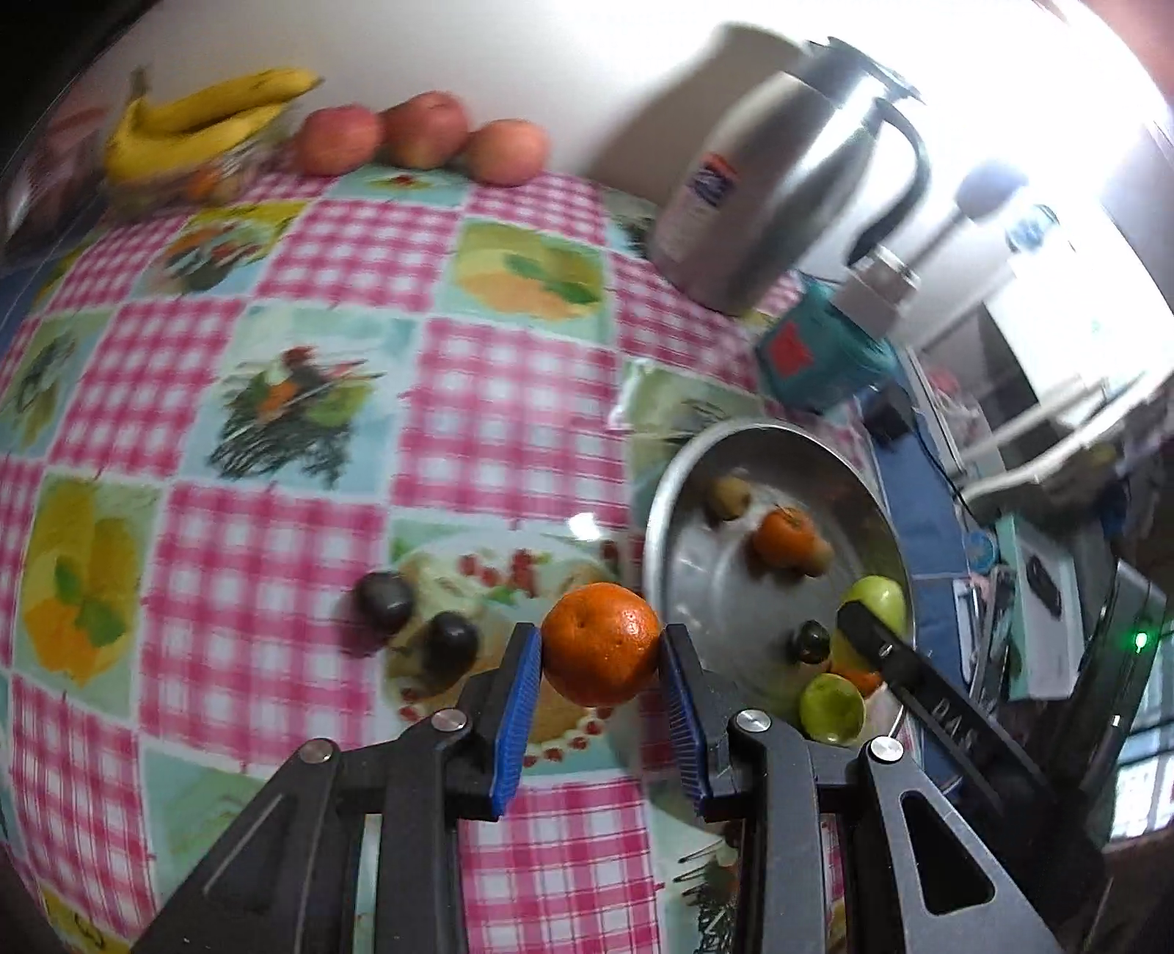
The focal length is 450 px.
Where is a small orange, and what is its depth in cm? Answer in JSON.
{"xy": [601, 634], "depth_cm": 11.1}
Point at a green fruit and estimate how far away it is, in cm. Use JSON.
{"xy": [829, 704], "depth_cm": 21.1}
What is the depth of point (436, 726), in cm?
7.2
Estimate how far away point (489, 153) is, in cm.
27.2
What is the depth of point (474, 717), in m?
0.078
